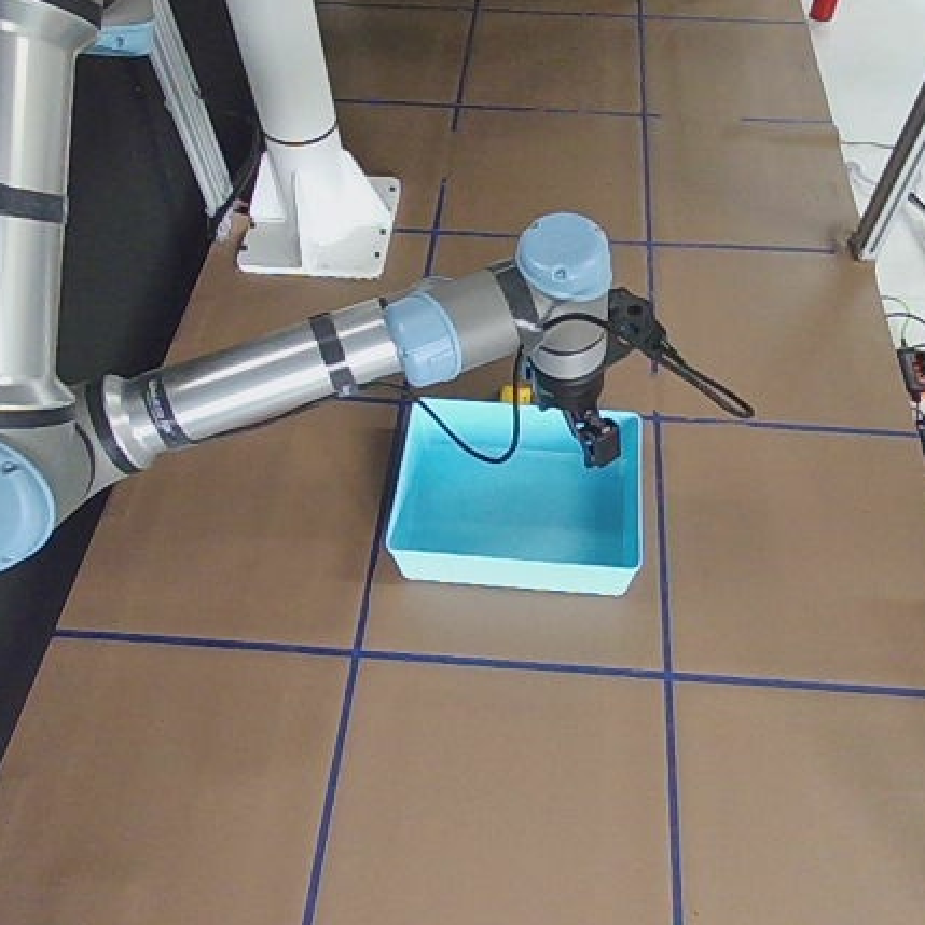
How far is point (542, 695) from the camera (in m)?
0.99
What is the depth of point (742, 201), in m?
1.53
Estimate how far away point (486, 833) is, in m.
0.91
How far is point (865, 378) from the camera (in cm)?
128.3
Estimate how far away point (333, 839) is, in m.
0.90
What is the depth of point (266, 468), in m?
1.19
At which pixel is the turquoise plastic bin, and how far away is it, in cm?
(540, 518), 112.9 cm
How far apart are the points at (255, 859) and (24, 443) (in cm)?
56.8
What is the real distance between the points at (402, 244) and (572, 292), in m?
0.89
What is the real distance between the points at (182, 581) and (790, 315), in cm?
104.8
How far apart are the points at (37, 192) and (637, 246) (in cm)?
107.5
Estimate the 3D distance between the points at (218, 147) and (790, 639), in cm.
119.2
